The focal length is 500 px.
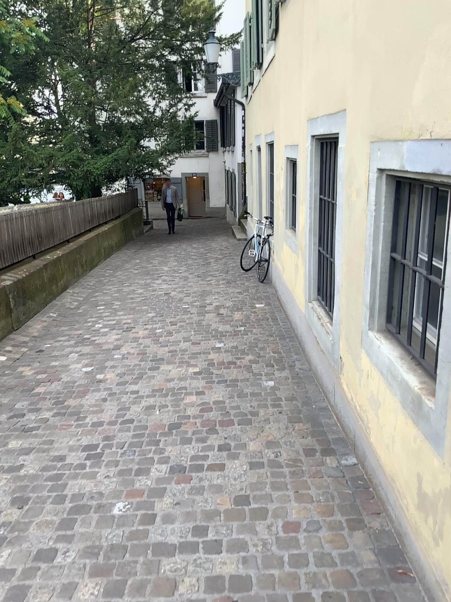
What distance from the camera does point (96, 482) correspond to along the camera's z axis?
8.65 ft

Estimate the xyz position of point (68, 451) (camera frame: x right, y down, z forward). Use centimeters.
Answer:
(-93, 94, 297)

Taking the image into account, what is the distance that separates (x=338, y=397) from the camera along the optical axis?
10.5ft

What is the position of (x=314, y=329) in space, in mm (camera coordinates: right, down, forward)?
(734, 283, 4059)

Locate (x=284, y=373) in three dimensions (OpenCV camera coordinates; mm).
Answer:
(481, 640, 4020)

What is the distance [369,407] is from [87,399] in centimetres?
211

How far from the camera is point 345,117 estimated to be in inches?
107

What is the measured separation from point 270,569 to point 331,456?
2.90 feet

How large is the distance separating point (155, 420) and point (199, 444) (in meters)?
0.47

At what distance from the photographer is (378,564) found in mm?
1942

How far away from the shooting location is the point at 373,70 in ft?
7.18

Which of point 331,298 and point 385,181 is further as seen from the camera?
point 331,298

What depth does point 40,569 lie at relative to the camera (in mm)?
2027

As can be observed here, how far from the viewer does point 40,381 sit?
413 centimetres

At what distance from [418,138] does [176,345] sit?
134 inches

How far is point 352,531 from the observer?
7.01ft

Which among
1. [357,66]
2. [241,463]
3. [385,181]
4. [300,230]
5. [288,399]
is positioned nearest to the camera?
[385,181]

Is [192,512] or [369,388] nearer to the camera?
[192,512]

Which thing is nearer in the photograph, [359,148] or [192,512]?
[192,512]

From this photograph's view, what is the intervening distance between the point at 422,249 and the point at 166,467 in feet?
5.70

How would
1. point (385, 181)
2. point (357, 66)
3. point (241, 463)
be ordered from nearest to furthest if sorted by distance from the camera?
1. point (385, 181)
2. point (357, 66)
3. point (241, 463)

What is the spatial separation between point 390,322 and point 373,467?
0.71 metres

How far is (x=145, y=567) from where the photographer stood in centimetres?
202
